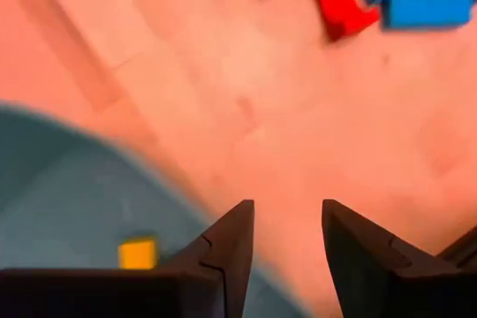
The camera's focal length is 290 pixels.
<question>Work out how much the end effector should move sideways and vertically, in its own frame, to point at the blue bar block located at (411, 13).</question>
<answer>right by 11 centimetres, then up by 9 centimetres</answer>
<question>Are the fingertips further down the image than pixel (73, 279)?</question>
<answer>no</answer>
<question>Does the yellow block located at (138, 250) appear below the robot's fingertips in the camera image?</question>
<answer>yes</answer>
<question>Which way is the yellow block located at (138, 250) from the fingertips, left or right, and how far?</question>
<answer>left by 11 centimetres</answer>
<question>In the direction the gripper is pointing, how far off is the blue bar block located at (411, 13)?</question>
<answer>17 centimetres</answer>
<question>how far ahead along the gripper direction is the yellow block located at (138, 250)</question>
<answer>9 centimetres</answer>
